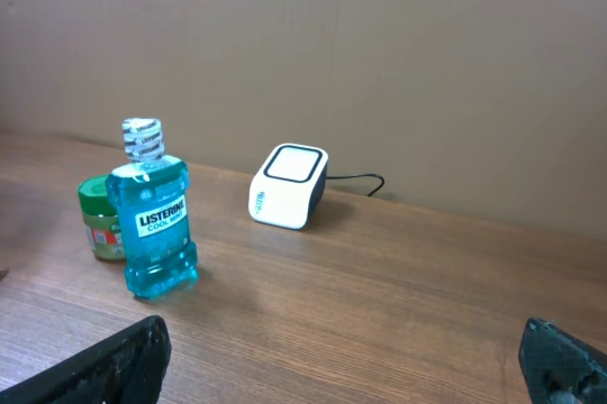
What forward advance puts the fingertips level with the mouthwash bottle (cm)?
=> 23
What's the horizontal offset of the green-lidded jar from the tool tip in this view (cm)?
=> left: 26
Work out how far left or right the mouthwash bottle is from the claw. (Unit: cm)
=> left: 18
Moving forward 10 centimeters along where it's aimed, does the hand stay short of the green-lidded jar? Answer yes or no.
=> Yes.
